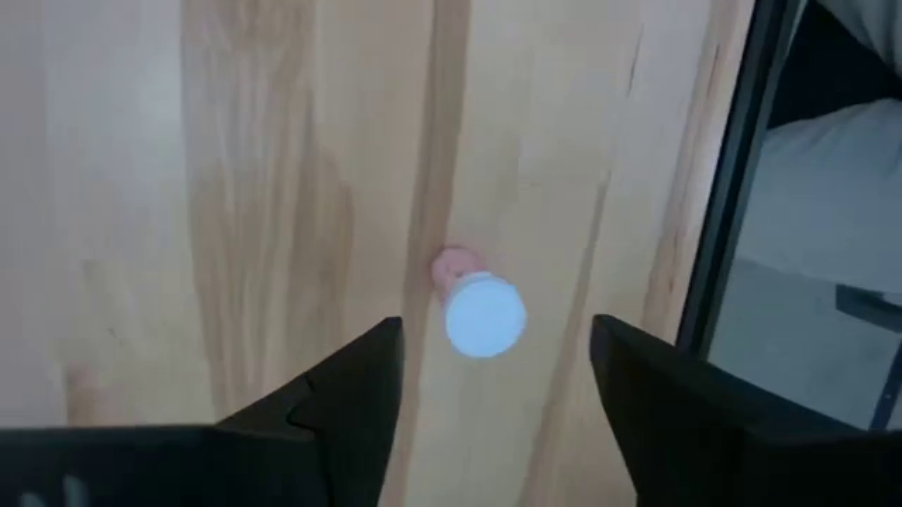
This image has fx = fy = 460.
The forward offset of the pink bottle seen at (472, 299) from the gripper's fingertips along the gripper's axis is 3.8 centimetres.
The left/right displacement of the pink bottle seen at (472, 299) relative to the tool tip is 0.5 centimetres to the left.
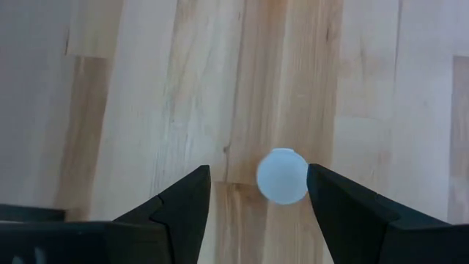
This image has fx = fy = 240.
The left/right displacement of the white cap relative to the tool tip is 1.2 centimetres to the right.
